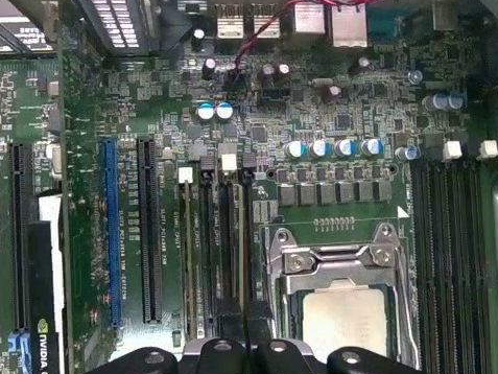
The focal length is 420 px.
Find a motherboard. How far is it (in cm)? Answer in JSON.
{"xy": [331, 111], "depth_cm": 21.9}
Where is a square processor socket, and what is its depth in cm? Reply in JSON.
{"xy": [342, 317], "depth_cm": 20.8}
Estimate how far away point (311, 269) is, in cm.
21.0
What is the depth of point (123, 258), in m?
0.207
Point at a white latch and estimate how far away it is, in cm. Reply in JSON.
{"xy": [228, 161], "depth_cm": 19.5}
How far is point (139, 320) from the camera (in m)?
0.206
